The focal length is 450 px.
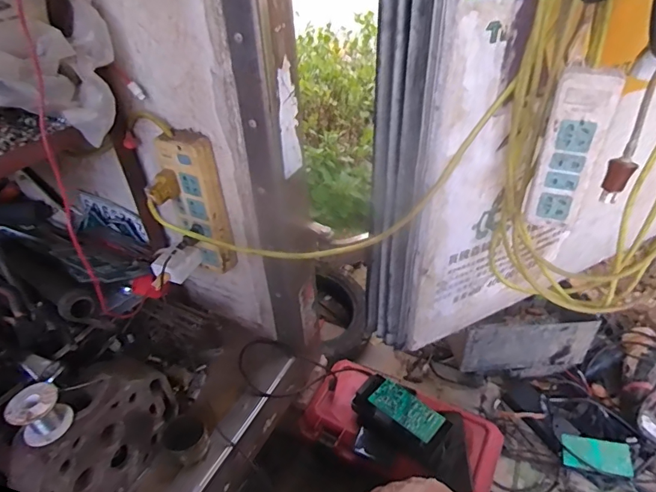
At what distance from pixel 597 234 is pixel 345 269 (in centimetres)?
73.4

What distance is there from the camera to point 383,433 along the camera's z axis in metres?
0.81

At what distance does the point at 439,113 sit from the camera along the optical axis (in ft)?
1.72

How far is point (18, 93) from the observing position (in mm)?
496

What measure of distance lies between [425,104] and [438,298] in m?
0.33

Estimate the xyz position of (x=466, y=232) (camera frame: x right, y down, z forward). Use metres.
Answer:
(0.209, -0.020, 0.671)

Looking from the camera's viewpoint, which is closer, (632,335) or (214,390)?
(214,390)

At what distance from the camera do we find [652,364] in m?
1.00

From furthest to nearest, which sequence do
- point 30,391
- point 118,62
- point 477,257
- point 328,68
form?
point 328,68
point 477,257
point 118,62
point 30,391

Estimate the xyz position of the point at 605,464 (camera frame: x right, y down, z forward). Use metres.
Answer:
(0.573, 0.452, 0.917)

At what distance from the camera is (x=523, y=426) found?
1022 millimetres

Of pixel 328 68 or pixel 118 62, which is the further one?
pixel 328 68

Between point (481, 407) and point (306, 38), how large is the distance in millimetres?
1741

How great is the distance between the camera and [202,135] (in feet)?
2.02

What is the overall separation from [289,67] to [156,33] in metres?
0.17

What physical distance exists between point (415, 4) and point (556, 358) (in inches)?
37.07

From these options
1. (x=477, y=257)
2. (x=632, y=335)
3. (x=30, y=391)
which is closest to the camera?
(x=30, y=391)

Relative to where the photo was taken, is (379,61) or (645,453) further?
(645,453)

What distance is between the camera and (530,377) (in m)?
1.12

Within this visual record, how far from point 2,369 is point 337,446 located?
0.57 meters

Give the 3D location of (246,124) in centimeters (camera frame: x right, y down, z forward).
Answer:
(-10.4, -15.5, 57.0)

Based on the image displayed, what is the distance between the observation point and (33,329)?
0.74 meters

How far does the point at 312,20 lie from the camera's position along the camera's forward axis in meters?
2.41
